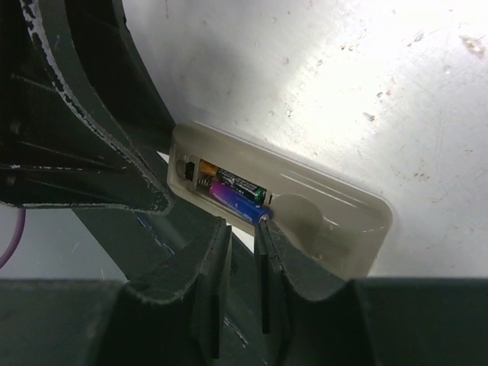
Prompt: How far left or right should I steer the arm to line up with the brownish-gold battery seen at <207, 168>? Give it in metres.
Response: 0.020 m left

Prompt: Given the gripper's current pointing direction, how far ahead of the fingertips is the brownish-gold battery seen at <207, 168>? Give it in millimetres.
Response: ~45 mm

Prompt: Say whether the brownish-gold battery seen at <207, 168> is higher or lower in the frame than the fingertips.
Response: higher

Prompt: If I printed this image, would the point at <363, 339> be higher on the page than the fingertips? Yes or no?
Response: no

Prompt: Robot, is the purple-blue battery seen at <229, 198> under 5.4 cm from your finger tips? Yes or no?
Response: yes

